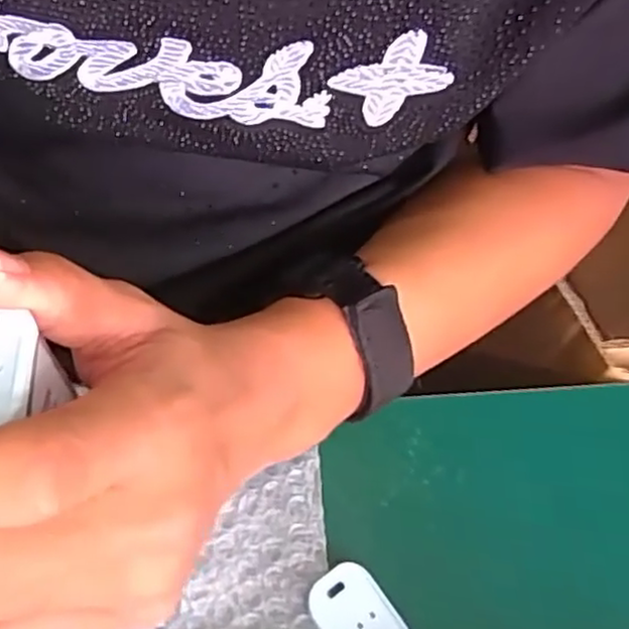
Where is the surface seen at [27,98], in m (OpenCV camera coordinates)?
(-0.110, -0.083, 0.243)

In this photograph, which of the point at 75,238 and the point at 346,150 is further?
the point at 75,238

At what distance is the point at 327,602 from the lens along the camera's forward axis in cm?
28.6

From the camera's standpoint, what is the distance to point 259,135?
0.816 feet

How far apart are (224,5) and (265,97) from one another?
0.137 ft

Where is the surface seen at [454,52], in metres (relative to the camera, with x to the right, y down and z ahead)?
(0.044, -0.086, 0.223)

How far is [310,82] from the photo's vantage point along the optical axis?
0.742 feet

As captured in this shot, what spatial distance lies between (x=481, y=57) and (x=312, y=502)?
0.19m

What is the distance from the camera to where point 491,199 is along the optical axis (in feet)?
1.01

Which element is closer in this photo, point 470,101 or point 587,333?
point 470,101

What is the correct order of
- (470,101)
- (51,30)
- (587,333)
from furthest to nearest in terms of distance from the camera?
(587,333) > (470,101) > (51,30)

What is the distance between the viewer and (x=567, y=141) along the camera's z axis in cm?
29.2

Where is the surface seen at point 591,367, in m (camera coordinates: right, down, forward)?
(0.143, 0.025, 0.397)

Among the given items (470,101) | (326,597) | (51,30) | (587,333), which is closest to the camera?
(51,30)

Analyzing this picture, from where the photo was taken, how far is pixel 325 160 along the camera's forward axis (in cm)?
26.7

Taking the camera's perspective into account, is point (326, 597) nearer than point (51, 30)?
No

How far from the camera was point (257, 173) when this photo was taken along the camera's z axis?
0.30m

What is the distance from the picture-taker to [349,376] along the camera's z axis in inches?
10.56

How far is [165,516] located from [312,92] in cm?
14.3

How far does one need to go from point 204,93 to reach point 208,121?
15 millimetres

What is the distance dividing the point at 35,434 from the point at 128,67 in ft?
0.45

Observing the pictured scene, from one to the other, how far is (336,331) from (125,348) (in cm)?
8.9

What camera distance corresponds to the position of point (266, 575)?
0.945 feet
